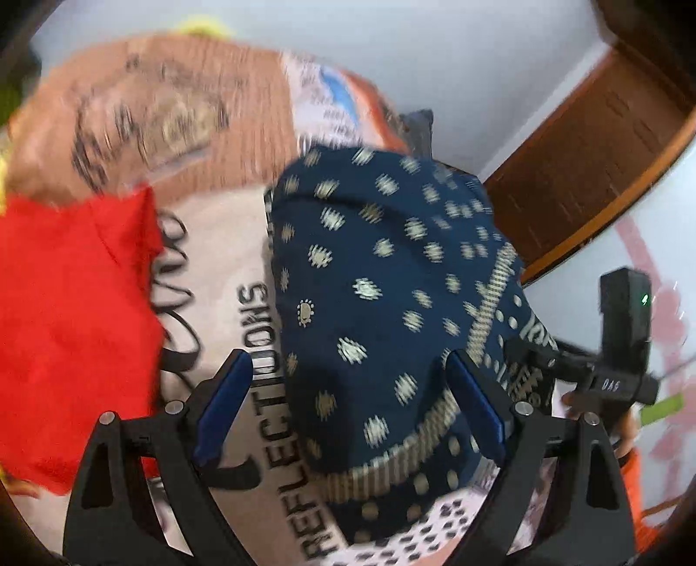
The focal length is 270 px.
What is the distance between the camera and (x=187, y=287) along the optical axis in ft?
0.618

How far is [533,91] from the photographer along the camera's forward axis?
1125 mm

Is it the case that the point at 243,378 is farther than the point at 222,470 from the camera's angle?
No

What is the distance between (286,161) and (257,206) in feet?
0.210

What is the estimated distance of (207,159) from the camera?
24.2 centimetres

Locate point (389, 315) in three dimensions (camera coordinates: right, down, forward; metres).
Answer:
(0.018, 0.016, 0.120)

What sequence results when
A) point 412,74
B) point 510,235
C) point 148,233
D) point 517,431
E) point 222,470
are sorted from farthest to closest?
point 510,235
point 412,74
point 148,233
point 222,470
point 517,431

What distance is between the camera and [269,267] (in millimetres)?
203

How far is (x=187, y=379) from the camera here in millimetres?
144

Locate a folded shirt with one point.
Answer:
(65, 304)

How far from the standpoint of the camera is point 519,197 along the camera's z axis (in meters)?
1.593

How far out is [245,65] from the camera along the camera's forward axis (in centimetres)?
31.0

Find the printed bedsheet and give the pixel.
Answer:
(244, 270)

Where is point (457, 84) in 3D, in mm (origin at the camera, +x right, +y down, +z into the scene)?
(605, -1091, 1098)

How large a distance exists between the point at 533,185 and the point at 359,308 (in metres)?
2.009

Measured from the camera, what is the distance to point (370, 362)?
10.9 centimetres

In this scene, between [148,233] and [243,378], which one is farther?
[148,233]

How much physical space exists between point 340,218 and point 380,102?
1.548 ft
